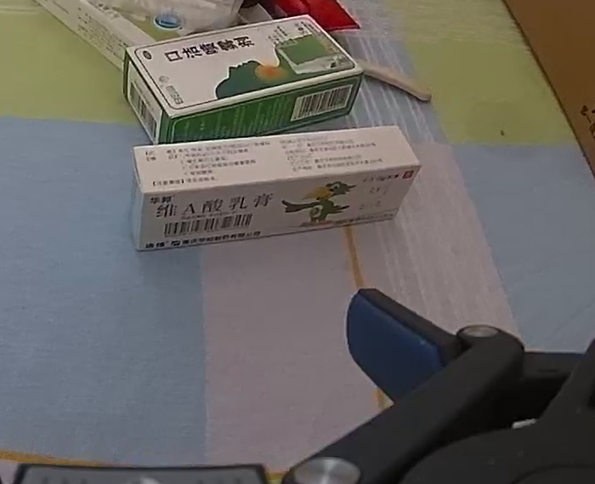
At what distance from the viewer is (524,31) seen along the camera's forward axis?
1.469ft

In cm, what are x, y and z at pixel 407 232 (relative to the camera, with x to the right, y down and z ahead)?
(5.6, -0.4, 31.9)

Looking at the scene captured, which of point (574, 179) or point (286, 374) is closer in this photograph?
point (286, 374)

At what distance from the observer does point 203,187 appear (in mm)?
251

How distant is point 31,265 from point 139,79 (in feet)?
0.341

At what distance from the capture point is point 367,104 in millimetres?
365

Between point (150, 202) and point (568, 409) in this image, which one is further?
point (150, 202)

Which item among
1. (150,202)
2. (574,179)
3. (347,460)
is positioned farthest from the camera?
(574,179)

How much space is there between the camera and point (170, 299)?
0.267 meters

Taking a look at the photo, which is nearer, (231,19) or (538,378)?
(538,378)

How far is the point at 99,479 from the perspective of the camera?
0.204ft

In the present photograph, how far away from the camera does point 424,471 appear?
0.222 feet

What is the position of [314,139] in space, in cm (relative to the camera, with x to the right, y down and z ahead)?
(0.8, -4.5, 28.1)

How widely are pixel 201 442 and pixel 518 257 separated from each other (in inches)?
7.44

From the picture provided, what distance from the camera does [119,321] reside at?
0.839ft

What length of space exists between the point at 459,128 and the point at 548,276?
0.346 ft

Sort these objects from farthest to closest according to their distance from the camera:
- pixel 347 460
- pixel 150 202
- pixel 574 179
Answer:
1. pixel 574 179
2. pixel 150 202
3. pixel 347 460

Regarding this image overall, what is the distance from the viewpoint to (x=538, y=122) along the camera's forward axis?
39.3 cm

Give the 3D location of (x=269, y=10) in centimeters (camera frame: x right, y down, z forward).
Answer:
(-1.4, -14.4, 38.1)

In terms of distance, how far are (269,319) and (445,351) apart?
17.3 centimetres

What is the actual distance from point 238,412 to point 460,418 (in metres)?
0.177

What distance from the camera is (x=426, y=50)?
411 millimetres

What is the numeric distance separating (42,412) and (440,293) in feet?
0.617
